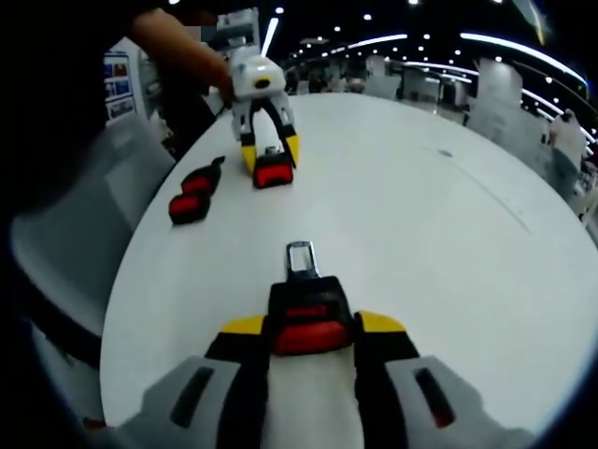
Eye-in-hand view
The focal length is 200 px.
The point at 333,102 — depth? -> 89.0 cm from the camera.
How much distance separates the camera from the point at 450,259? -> Somewhere near 15.0 cm.
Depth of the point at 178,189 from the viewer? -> It's roughly 29.0 cm from the lens.
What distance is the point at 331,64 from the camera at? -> Roughly 417.2 cm.
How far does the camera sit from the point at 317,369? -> Approximately 10.0 cm.
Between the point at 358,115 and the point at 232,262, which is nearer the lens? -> The point at 232,262 is nearer.
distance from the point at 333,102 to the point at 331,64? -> About 527.0 cm.
